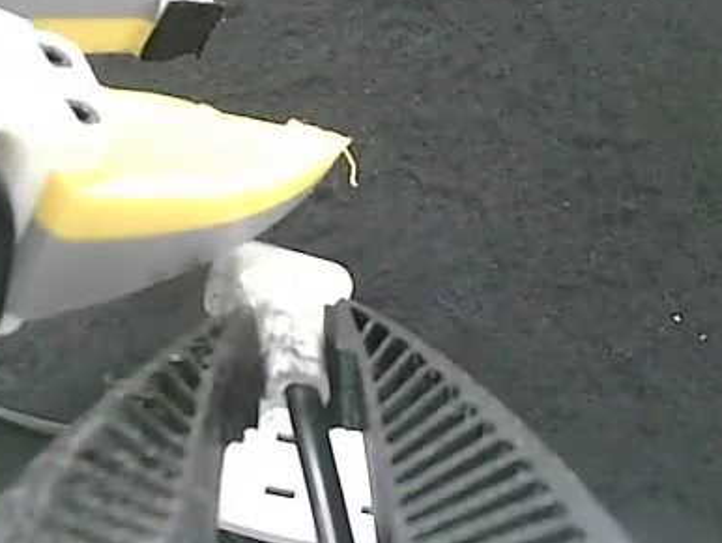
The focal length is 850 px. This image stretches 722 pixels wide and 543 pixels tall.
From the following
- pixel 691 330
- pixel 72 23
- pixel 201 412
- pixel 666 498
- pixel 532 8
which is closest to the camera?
pixel 201 412

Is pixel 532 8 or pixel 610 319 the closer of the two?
pixel 610 319

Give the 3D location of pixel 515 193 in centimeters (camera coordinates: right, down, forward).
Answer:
(4.6, -2.3, 25.3)

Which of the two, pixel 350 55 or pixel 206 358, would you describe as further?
pixel 350 55

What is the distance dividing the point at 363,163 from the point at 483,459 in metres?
0.16

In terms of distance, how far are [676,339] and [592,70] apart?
93mm

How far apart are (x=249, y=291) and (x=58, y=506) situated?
0.05 meters

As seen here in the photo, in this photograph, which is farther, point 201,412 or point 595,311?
point 595,311

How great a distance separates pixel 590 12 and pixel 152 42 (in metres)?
0.18

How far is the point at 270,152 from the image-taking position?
0.13m

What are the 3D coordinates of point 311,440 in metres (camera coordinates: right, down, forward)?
(-0.007, 0.025, 0.125)

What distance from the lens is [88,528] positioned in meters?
0.09

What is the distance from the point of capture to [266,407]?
127 millimetres

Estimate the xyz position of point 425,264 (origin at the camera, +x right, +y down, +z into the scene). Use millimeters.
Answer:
(18, -2, 239)

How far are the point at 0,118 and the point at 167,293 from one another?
0.13 m

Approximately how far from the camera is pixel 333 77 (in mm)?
259

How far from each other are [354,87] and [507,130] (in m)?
0.05

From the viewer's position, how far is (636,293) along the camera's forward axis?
0.25 meters

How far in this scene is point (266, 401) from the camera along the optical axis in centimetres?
12.6

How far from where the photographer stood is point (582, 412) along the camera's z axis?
0.23m

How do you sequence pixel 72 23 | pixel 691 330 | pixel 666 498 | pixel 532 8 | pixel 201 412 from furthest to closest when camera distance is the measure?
pixel 532 8 > pixel 691 330 > pixel 666 498 > pixel 72 23 > pixel 201 412

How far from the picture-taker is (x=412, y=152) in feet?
0.83

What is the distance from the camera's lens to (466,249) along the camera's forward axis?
9.58 inches
